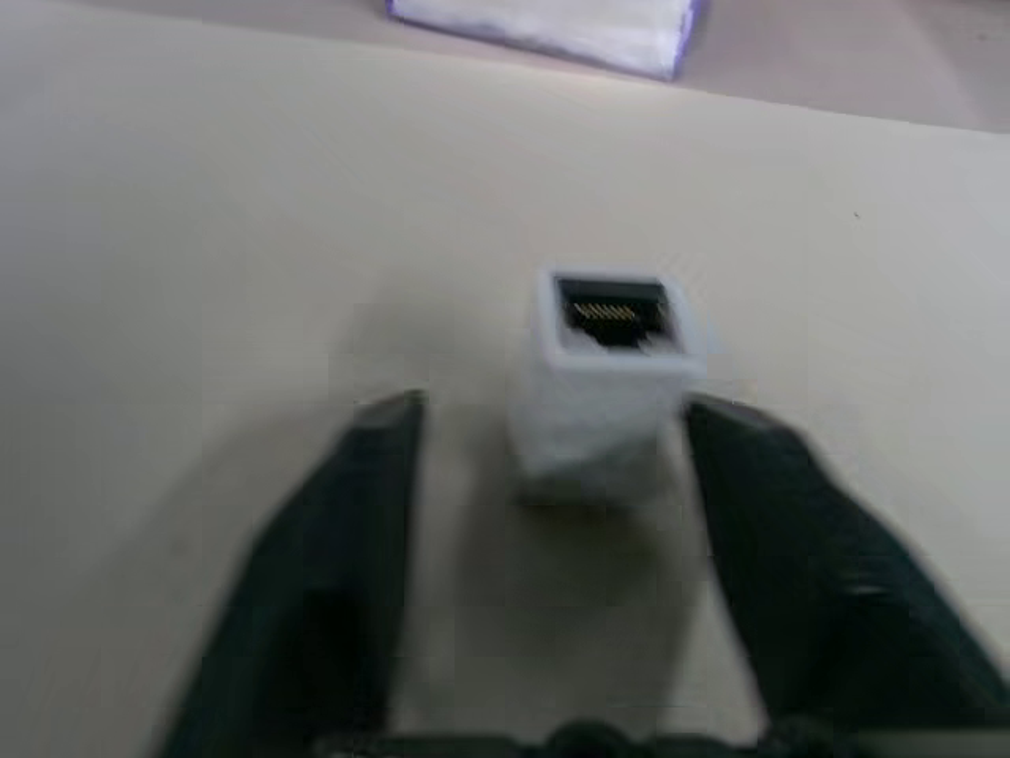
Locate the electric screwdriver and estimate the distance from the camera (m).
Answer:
I can't spot any electric screwdriver.
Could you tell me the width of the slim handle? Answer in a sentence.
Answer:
I don't see any slim handle in this image.
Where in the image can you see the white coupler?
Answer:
column 606, row 381
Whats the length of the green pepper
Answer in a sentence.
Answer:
I don't see the green pepper anywhere in the frame.
